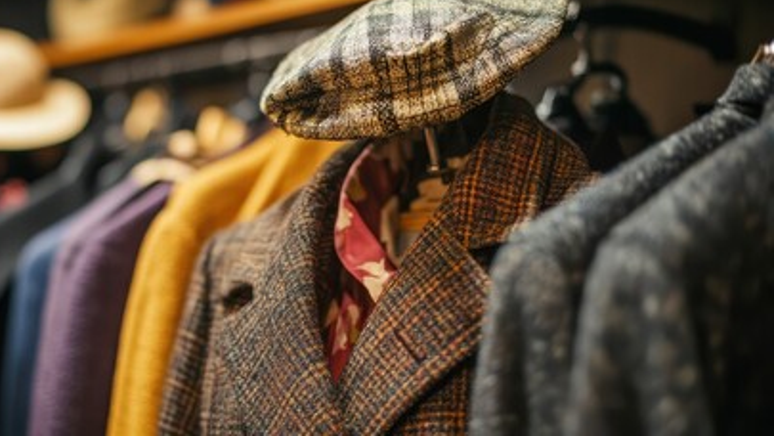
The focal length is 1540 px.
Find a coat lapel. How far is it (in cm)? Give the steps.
Position in the image: (448, 272)
Edge pixels: (356, 433), (532, 115)
Apparent size = √((532 - 356)² + (433 - 115)²) = 363 px
Physical size ≈ 34.5 cm
Depth = focal length · physical size / apparent size = 1540 · 34.5 / 363 = 146.4 cm
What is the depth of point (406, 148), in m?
1.670
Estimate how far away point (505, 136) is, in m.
1.479
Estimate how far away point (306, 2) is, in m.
1.949
